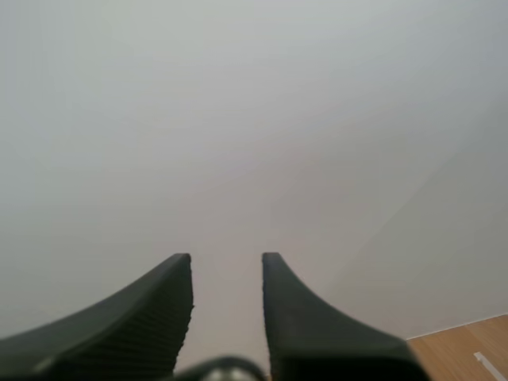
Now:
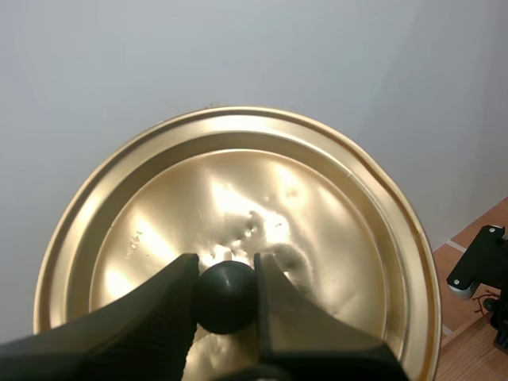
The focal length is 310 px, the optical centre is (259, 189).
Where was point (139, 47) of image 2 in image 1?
[278, 19]
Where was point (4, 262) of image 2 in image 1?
[128, 166]
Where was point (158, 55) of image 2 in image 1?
[291, 29]
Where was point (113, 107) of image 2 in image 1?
[243, 63]
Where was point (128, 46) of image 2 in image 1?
[270, 17]
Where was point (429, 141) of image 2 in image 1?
out of view
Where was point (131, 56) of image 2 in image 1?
[270, 25]
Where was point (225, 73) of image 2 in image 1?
[342, 57]
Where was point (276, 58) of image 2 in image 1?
[392, 54]
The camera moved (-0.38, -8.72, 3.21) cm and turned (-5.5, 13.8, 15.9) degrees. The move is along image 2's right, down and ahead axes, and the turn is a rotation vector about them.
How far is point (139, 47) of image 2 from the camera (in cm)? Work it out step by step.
Same point in image 1: (278, 19)
Lens distortion: small
With the camera's turn undone = (278, 19) rotated by (5.5, -13.8, -15.9) degrees = (146, -16)
Parallax in y = -16 - 47 = -63 px
Pixels from centre = -16 - 189 = -205 px
Depth = (focal length · move down - pixels from centre · move ahead) / parallax = (310 · (-8.72) - (-205) · 3.21) / (-63) = (-2703.2 - (-658.05)) / (-63) = -2045.15 / (-63) = 32.5 cm
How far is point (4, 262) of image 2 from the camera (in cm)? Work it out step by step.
Same point in image 1: (128, 166)
Lens distortion: small
With the camera's turn undone = (128, 166) rotated by (5.5, -13.8, -15.9) degrees = (21, 185)
Parallax in y = 185 - 262 = -77 px
Pixels from centre = 185 - 189 = -4 px
Depth = (focal length · move down - pixels from centre · move ahead) / parallax = (310 · (-8.72) - (-4) · 3.21) / (-77) = (-2703.2 - (-12.84)) / (-77) = -2690.36 / (-77) = 34.9 cm
